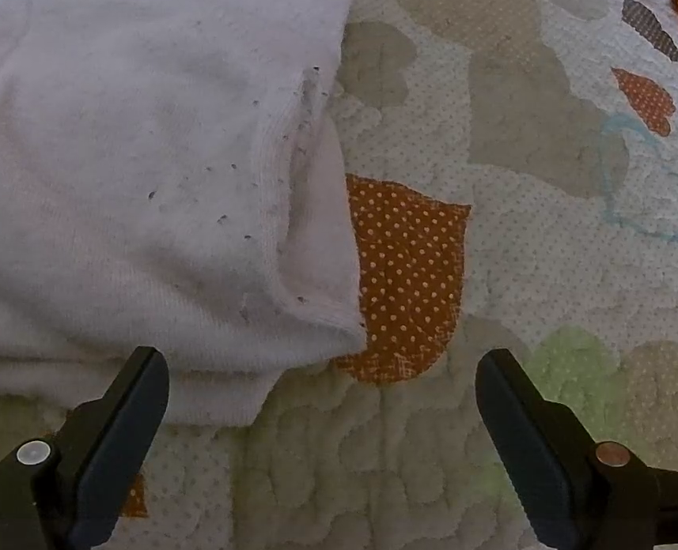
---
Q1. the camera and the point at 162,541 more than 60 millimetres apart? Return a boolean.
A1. true

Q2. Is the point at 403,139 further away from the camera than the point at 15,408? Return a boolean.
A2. true

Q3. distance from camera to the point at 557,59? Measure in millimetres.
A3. 280 millimetres

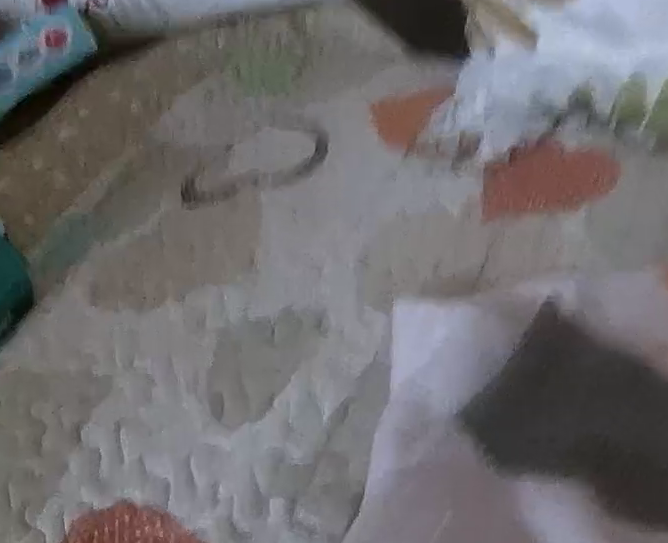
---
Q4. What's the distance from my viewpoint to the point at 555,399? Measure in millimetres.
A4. 204 millimetres

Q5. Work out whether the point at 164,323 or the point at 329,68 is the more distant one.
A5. the point at 329,68

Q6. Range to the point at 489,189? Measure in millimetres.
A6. 351 millimetres

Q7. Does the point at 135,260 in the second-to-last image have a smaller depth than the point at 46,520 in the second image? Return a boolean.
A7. true

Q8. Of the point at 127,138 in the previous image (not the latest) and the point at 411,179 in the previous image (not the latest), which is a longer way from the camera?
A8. the point at 411,179 in the previous image (not the latest)

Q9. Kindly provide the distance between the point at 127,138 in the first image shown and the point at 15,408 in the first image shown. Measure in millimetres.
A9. 104 millimetres

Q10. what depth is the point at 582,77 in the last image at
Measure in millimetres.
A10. 364 millimetres

